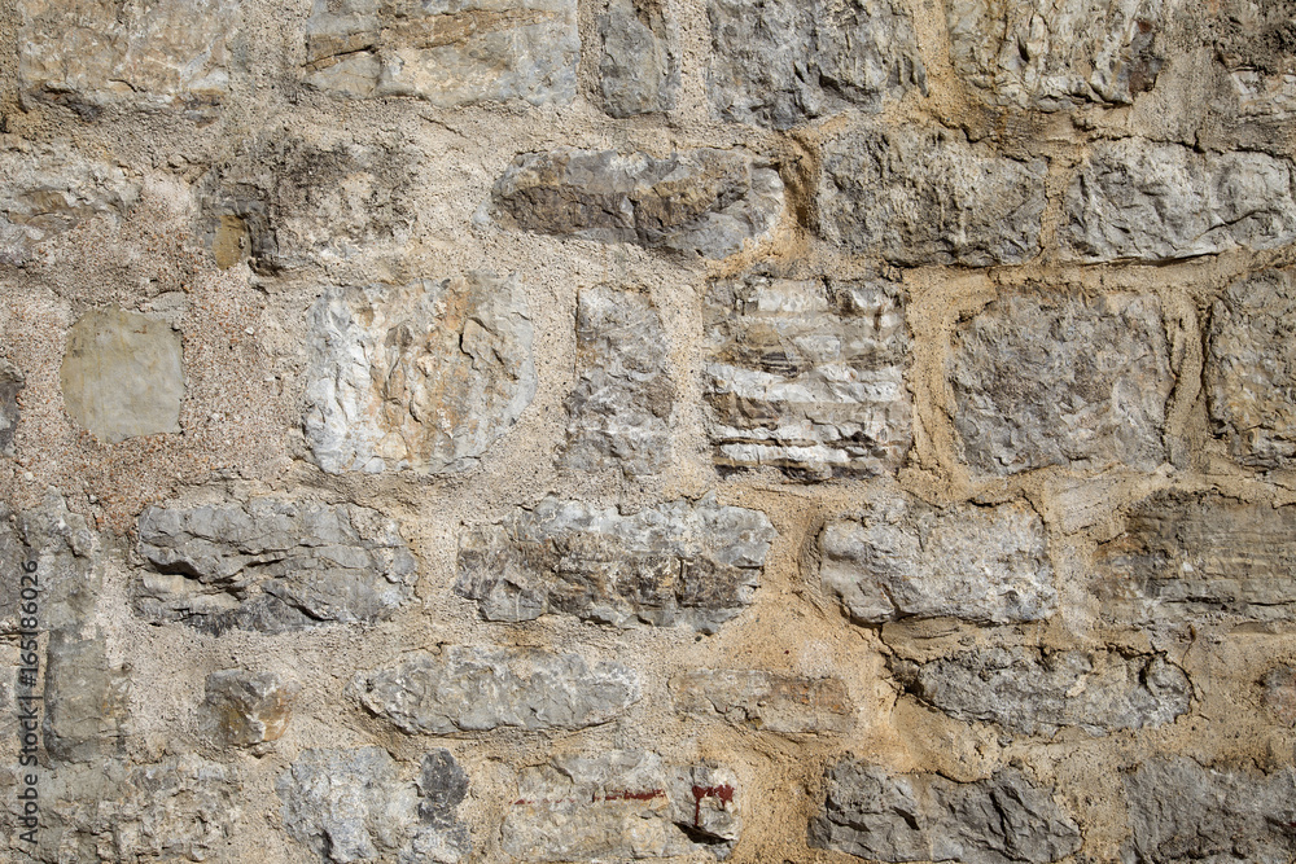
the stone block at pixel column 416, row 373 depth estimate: 1.41 m
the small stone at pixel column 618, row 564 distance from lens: 1.43 m
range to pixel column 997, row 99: 1.43 m
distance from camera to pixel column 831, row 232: 1.44 m
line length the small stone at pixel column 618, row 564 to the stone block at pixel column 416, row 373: 0.31 m
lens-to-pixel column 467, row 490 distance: 1.42 m
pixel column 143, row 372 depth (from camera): 1.40 m
